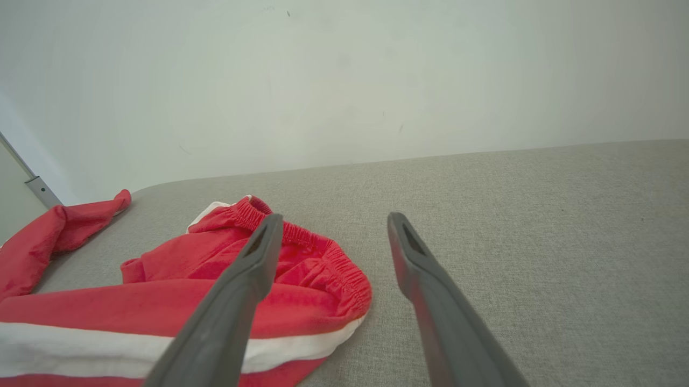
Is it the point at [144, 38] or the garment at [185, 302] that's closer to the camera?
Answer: Comparing the point at [144, 38] with the garment at [185, 302], the nearer to the camera is the garment at [185, 302].
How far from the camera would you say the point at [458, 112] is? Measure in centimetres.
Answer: From where the picture was taken, the point at [458, 112] is about 49.5 cm away.
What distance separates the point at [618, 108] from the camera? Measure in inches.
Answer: The estimated depth of the point at [618, 108] from the camera is 17.0 in.
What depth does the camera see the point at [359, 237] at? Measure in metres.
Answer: Measured from the camera, the point at [359, 237] is 0.250 m away.
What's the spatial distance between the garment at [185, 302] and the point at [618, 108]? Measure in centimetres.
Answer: From the garment at [185, 302] to the point at [618, 108] it is 66.4 cm.
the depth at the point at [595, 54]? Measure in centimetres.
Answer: From the viewpoint of this photo, the point at [595, 54] is 40.0 cm away.
